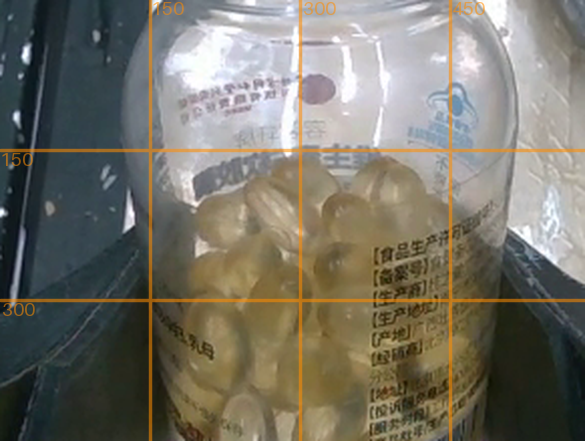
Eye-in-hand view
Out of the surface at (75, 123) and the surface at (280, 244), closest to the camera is the surface at (280, 244).
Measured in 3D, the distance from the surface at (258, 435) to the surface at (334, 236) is 3 centimeters.
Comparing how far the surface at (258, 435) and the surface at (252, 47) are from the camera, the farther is the surface at (258, 435).
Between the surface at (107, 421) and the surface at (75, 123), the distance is 21 centimeters.
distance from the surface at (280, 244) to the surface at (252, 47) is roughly 2 centimeters
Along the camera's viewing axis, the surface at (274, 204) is 9 centimeters out.
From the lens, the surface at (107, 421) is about 10 centimeters away.
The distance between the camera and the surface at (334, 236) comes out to 9 centimeters.
